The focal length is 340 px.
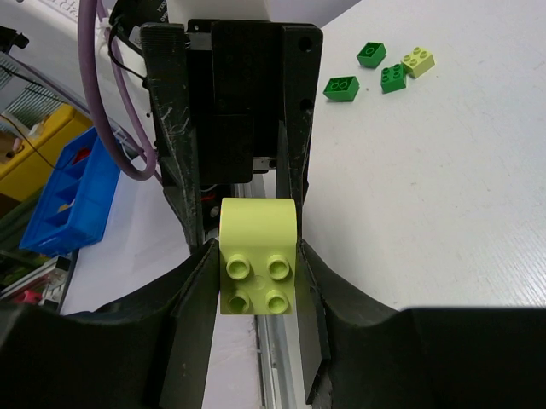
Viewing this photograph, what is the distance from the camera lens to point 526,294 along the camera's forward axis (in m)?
0.289

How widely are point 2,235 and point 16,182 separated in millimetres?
534

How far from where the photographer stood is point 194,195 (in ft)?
0.560

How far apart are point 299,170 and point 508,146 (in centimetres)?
30.4

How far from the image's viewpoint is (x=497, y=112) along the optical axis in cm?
38.4

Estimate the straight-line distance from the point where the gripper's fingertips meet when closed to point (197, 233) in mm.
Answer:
38

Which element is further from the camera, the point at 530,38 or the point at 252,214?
the point at 530,38

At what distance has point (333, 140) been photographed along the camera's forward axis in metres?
0.512

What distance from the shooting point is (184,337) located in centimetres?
7.9

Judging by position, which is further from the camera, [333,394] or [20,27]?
[20,27]

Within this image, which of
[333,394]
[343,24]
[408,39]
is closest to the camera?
[333,394]

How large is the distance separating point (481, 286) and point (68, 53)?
1.565ft

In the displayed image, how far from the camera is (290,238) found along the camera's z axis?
0.138 metres

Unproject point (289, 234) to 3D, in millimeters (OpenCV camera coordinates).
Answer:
(7, 10, 138)

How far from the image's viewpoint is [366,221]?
0.412 metres

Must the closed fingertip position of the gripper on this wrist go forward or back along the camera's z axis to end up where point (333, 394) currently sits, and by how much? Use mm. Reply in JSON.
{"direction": "back", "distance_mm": 81}

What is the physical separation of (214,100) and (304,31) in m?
0.065

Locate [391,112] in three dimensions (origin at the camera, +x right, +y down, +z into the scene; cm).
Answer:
(16.8, -13.8, 47.4)

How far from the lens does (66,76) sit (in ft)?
1.298

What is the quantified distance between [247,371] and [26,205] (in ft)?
12.560

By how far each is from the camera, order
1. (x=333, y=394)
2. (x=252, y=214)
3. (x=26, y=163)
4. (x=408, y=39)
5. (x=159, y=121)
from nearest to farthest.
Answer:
1. (x=333, y=394)
2. (x=252, y=214)
3. (x=159, y=121)
4. (x=408, y=39)
5. (x=26, y=163)

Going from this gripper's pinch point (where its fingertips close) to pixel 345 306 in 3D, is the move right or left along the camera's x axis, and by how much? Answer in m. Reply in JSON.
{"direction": "right", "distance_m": 0.023}

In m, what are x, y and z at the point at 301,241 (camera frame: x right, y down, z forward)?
(0.012, 0.013, 0.139)

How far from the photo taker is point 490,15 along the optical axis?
45.7 centimetres

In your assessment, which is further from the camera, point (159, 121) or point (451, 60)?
point (451, 60)

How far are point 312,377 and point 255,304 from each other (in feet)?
0.204

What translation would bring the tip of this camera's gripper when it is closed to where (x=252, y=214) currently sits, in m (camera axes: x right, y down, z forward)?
(-0.003, -0.015, -0.010)
